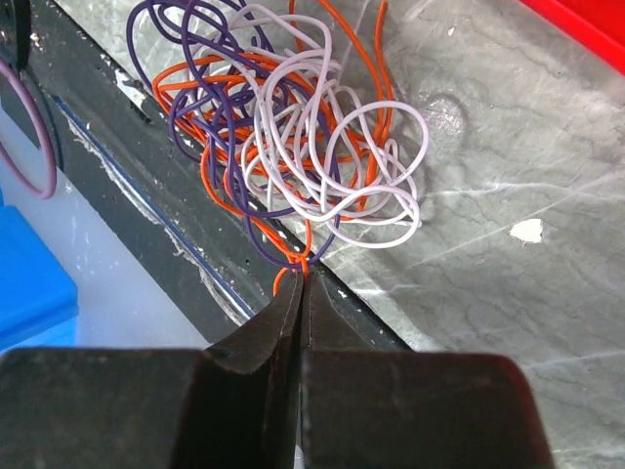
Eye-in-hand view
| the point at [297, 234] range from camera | 19 cm |
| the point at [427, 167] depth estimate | 14 cm |
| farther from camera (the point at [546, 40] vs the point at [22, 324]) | the point at [22, 324] |
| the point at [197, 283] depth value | 24 cm |
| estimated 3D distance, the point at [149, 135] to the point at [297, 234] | 12 cm |
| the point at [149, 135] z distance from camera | 23 cm |
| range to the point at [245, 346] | 8 cm |
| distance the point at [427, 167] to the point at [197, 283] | 17 cm |
